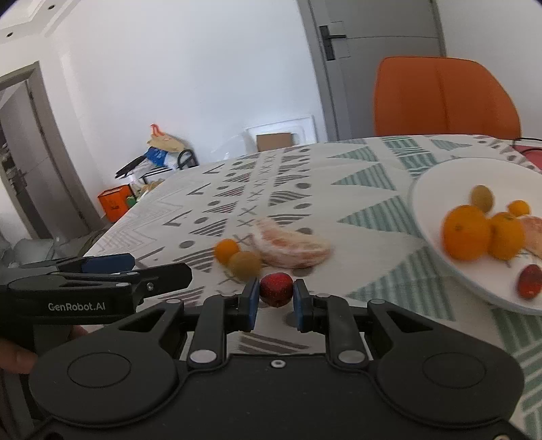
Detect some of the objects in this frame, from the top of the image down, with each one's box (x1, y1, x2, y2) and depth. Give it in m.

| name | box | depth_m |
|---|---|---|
| gray door | [310, 0, 443, 140] | 1.155 |
| orange chair | [374, 57, 521, 139] | 0.539 |
| brown cardboard box | [256, 133, 293, 152] | 1.637 |
| orange box | [98, 185, 133, 223] | 2.071 |
| small orange fruit | [442, 205, 491, 261] | 0.139 |
| peeled citrus segment | [251, 218, 332, 268] | 0.208 |
| small orange fruit | [214, 239, 240, 265] | 0.222 |

